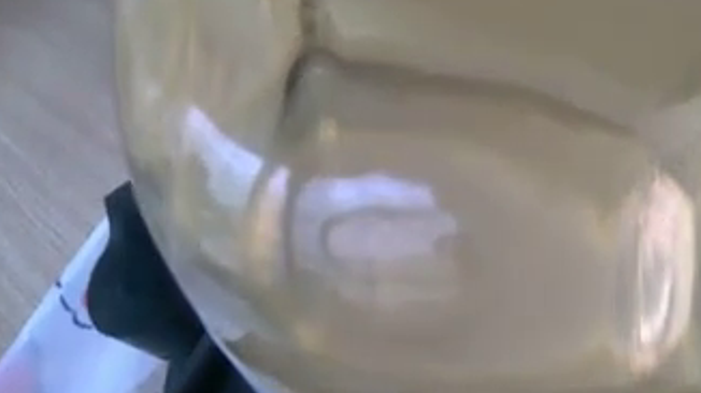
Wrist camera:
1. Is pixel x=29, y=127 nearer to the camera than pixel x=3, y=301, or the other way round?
Pixel x=3, y=301
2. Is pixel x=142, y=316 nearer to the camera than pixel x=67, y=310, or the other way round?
Pixel x=142, y=316
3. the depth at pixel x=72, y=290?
Roughly 10.4 inches
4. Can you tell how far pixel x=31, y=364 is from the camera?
Roughly 10.1 inches
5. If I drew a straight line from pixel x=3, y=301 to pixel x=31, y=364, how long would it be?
Roughly 6.0 inches
